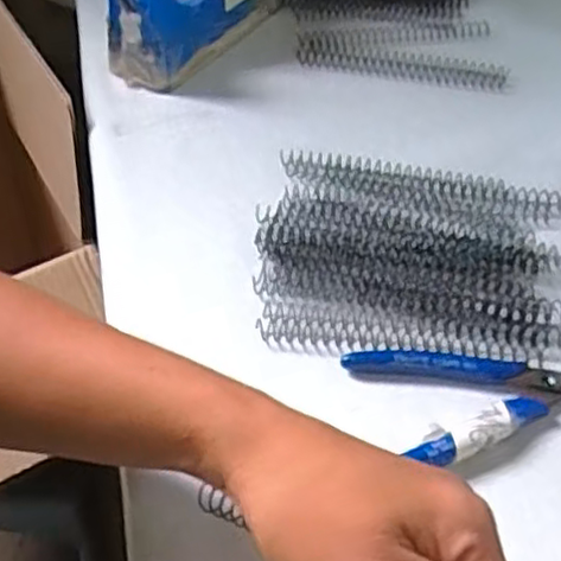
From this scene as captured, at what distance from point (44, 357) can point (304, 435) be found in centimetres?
10.5

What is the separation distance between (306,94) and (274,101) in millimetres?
26

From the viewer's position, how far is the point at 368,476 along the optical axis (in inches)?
10.35

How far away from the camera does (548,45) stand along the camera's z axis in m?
0.621

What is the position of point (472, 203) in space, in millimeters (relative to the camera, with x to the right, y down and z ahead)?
(120, -49, 504)

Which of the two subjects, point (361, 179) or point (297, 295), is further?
point (361, 179)

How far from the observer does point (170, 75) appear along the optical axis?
57.1 centimetres

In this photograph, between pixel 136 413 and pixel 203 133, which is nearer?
pixel 136 413

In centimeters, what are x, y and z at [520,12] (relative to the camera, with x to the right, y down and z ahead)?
(19.4, -21.8, 64.3)

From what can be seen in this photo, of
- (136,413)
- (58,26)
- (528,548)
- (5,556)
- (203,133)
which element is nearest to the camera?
(136,413)

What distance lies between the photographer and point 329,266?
0.463m

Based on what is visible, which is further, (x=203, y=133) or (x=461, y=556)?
(x=203, y=133)

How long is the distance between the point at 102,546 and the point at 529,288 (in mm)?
577

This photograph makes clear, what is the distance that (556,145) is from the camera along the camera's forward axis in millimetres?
552

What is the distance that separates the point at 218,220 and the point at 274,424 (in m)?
0.224

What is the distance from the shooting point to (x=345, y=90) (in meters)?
0.594

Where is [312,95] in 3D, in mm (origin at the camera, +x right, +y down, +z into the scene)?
(24, -140, 587)

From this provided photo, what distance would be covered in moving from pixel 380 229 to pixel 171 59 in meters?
0.208

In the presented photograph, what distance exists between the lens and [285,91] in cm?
58.7

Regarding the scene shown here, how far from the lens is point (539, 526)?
0.368 metres

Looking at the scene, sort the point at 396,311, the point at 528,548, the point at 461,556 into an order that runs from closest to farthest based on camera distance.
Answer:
the point at 461,556, the point at 528,548, the point at 396,311

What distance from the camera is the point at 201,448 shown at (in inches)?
11.19

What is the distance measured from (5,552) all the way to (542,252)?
1016 mm
